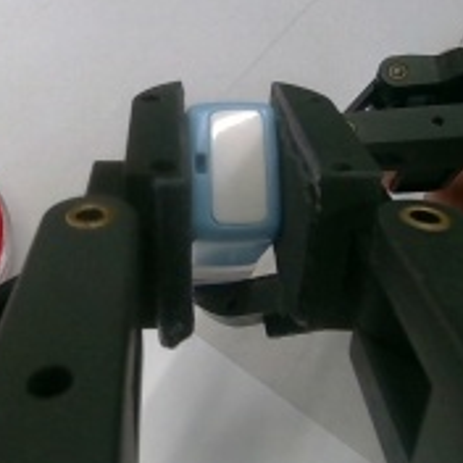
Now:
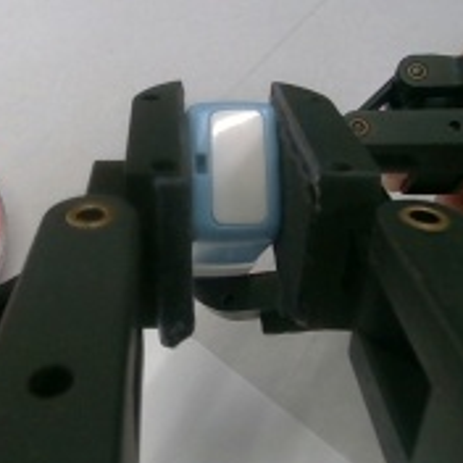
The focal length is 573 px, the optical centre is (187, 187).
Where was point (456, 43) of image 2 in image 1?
[447, 36]
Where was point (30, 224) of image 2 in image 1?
[30, 226]
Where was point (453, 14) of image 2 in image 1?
[445, 8]
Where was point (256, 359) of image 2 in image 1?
[260, 357]
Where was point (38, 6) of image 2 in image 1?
[34, 15]
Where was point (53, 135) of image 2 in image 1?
[54, 141]
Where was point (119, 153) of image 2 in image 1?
[119, 154]
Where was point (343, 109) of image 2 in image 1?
[340, 108]
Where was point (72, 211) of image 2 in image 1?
on the gripper
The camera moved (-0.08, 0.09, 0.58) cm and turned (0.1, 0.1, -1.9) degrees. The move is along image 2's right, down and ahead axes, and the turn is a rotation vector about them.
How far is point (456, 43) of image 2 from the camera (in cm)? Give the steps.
Same point in image 1: (447, 36)
Lens distortion: small
With the camera's turn undone = (447, 36) rotated by (-0.1, -0.1, 1.9) degrees = (451, 46)
Shift in x = 451 − 456 = -5 px, too small to triangulate
Depth ≈ 35.7 cm
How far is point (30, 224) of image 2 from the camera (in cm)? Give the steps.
Same point in image 1: (30, 226)
Lens distortion: small
With the camera's turn undone = (30, 226) rotated by (-0.1, -0.1, 1.9) degrees = (28, 222)
Shift in x = 28 − 30 = -2 px, too small to triangulate
Depth ≈ 21.6 cm
